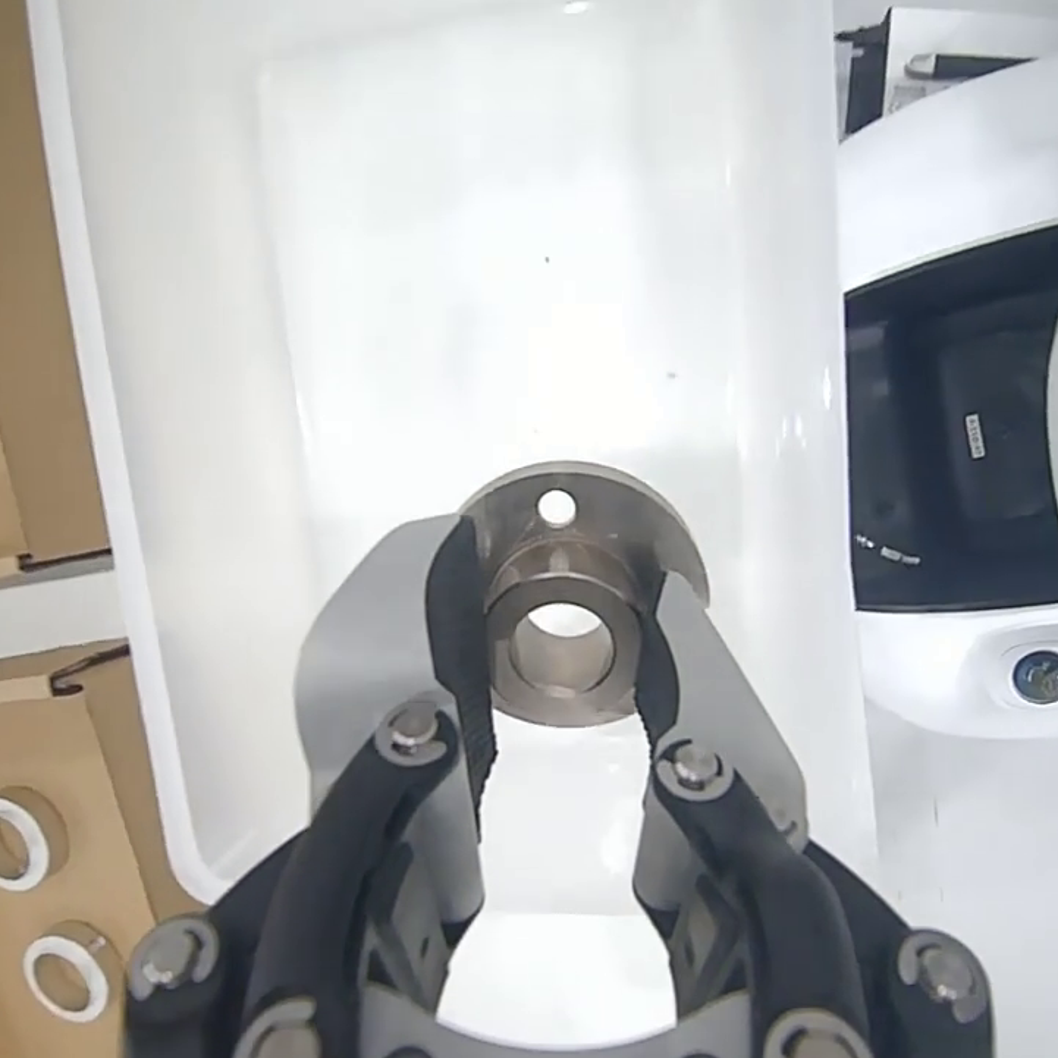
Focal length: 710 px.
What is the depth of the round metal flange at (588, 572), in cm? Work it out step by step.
Physical span ≈ 5.1 cm
Edge pixels: (571, 465), (613, 719)
Span in the image = √((613 − 571)² + (719 − 465)²) = 257 px
Depth = focal length × physical span / span in the image = 710 × 5.1 / 257 = 14.1 cm
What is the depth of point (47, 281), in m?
0.252
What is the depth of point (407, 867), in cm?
8.6
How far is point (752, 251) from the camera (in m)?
0.242
